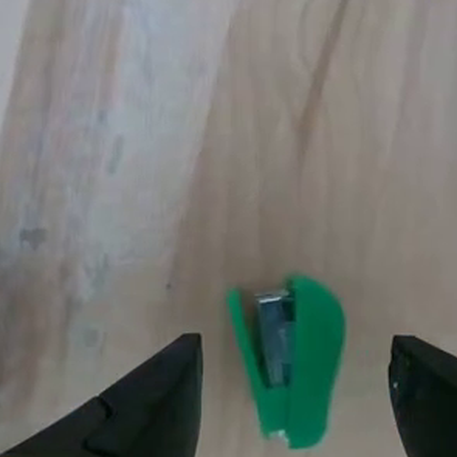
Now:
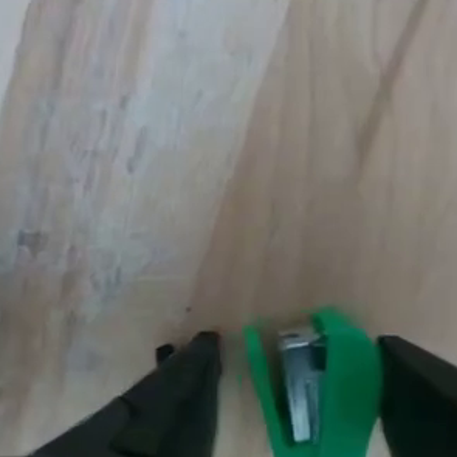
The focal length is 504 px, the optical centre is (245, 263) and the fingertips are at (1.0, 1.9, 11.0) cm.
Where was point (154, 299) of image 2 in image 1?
[138, 280]
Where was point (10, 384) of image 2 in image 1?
[20, 362]
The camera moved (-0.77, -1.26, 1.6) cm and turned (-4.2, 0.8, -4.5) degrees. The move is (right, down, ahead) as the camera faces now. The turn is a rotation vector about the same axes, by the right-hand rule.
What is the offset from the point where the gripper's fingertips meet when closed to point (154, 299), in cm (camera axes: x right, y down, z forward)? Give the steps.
Match in image 1: (138, 280)
Lens distortion: small
Corrected for the turn = (138, 280) rotated by (4.2, -0.8, 4.5) degrees = (131, 234)
Shift in y = 234 - 299 = -65 px
Pixels from centre = 234 - 263 = -29 px
Depth = (focal length × move down - pixels from centre × move ahead) / shift = (504 × (-1.26) - (-29) × 1.6) / (-65) = (-635.04 - (-46.4)) / (-65) = -588.64 / (-65) = 9.1 cm
Right of the camera = (x - centre x) × depth / focal length = (154 - 245) × 9.1 / 504 = -1.6 cm
Down from the camera = (y - centre y) × depth / focal length = (299 - 263) × 9.1 / 504 = 0.6 cm
From the fingertips = (right, down, depth) - fingertips = (-1.6, 0.6, 9.1) - (1.0, 1.9, 11.0) = (-2.6, -1.3, -1.9) cm
Between the fingers? no
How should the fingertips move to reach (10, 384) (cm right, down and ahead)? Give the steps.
Match in image 1: (20, 362)
Lens distortion: small
Corrected for the turn = (20, 362) rotated by (4.2, -0.8, 4.5) degrees = (8, 307)
Shift in y = 307 - 384 = -77 px
Pixels from centre = 307 - 263 = 44 px
Depth = (focal length × move down - pixels from centre × move ahead) / shift = (504 × (-1.26) - 44 × 1.6) / (-77) = (-635.04 - 70.4) / (-77) = -705.44 / (-77) = 9.2 cm
Right of the camera = (x - centre x) × depth / focal length = (10 - 245) × 9.2 / 504 = -4.3 cm
Down from the camera = (y - centre y) × depth / focal length = (384 - 263) × 9.2 / 504 = 2.2 cm
From the fingertips = (right, down, depth) - fingertips = (-4.3, 2.2, 9.2) - (1.0, 1.9, 11.0) = (-5.3, 0.3, -1.8) cm
Between the fingers? no
